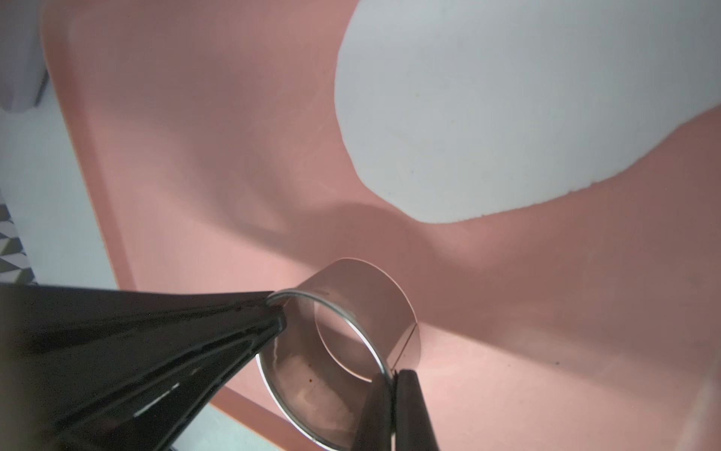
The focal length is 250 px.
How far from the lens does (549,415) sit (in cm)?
10.5

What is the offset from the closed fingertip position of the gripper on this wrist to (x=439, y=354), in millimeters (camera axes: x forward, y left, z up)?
(24, -31, -3)

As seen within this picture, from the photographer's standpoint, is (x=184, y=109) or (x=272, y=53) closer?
(x=272, y=53)

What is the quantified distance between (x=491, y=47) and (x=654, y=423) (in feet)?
0.440

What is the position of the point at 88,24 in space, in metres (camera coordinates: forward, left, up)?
(0.165, 0.186, 0.127)

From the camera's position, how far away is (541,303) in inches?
3.71

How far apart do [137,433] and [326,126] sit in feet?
0.419

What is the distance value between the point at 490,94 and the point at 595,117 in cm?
3.0

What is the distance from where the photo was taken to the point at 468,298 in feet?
0.346

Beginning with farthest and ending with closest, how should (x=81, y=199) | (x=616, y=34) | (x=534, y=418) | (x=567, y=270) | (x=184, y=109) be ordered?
(x=81, y=199), (x=184, y=109), (x=534, y=418), (x=567, y=270), (x=616, y=34)

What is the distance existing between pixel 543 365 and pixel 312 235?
0.370 feet

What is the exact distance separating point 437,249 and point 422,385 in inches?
2.73

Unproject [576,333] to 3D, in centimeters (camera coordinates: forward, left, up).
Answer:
(9.2, -7.5, -3.4)

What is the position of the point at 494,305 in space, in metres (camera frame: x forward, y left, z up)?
(0.102, -0.049, -0.027)

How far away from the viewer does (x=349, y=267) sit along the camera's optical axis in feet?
0.387

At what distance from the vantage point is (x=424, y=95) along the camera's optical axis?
9.0cm

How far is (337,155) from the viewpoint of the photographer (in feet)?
0.361

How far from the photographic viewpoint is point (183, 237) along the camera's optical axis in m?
0.179

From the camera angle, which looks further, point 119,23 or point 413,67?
point 119,23

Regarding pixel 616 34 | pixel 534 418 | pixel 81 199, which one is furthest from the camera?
pixel 81 199

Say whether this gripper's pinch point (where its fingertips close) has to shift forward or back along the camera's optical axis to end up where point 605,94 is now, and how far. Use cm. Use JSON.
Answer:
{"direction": "back", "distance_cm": 2.5}

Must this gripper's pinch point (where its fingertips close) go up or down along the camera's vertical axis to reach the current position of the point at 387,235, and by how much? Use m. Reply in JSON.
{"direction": "up", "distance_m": 0.050}

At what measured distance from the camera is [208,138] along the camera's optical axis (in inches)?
5.62

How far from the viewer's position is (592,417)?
98 mm

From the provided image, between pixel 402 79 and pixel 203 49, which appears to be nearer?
pixel 402 79

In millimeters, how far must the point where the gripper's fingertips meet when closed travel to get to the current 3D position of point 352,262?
46
